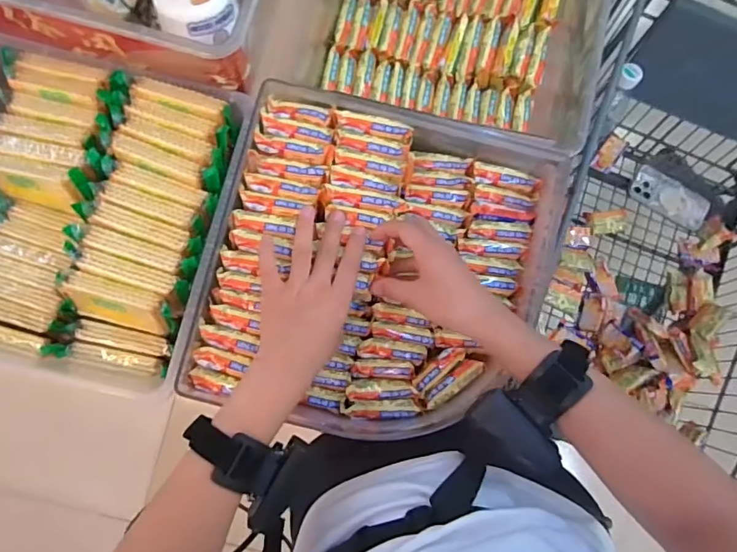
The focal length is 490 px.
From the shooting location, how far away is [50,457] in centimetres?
137.8

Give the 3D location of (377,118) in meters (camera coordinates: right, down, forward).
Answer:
(0.009, -0.153, 0.472)

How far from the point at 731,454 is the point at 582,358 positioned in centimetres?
49.3

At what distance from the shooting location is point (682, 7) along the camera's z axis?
675 millimetres

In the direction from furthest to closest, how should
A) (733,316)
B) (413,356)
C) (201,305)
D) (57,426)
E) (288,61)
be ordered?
1. (57,426)
2. (733,316)
3. (288,61)
4. (413,356)
5. (201,305)

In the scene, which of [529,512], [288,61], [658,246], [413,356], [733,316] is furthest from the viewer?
[658,246]

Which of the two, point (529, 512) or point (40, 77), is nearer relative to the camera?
point (529, 512)

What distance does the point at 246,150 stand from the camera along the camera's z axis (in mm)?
461

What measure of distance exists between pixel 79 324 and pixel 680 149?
96.6 cm

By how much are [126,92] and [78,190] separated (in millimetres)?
102

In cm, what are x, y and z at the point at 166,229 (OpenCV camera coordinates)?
(-18.2, -4.2, 44.1)

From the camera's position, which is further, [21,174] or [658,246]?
[658,246]

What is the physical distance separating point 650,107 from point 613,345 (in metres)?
0.40

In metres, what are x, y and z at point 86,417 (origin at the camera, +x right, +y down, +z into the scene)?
(-0.822, 0.412, 1.424)

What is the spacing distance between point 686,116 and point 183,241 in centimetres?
82.2

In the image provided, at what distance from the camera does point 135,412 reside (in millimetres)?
1478

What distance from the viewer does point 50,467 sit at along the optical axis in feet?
4.52

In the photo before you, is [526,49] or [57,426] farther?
[57,426]

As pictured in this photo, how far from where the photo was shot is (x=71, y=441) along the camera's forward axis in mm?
1407

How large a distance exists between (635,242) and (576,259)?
0.497 feet

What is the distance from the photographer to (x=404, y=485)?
0.39 metres

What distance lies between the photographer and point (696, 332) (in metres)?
0.79

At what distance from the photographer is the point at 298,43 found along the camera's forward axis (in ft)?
1.82
